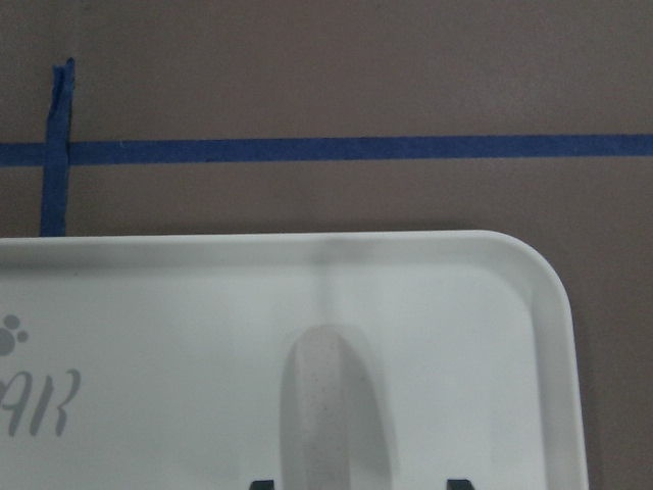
Question: Is the spot at pixel (367, 395) in excess of 100 millimeters from the lens?
(A) No
(B) Yes
Answer: (B)

Question: distance from camera to the spot at pixel (432, 455)?
(A) 308 millimeters
(B) 950 millimeters
(C) 541 millimeters
(D) 175 millimeters
Answer: (D)

Question: How far from the camera would you say the spot at pixel (365, 185) is?
(A) 192 millimeters
(B) 275 millimeters
Answer: (A)

Question: How distant is the spot at pixel (365, 185) from the spot at pixel (80, 336)?
(A) 123 millimeters
(B) 198 millimeters
Answer: (A)

Question: how far the spot at pixel (139, 136) from the spot at pixel (144, 45)
(A) 15 millimeters
(B) 9 millimeters
(C) 25 millimeters
(D) 40 millimeters
Answer: (D)

Question: How far is the spot at pixel (432, 455) located from the spot at pixel (367, 395)?
(A) 48 millimeters
(B) 32 millimeters
Answer: (B)

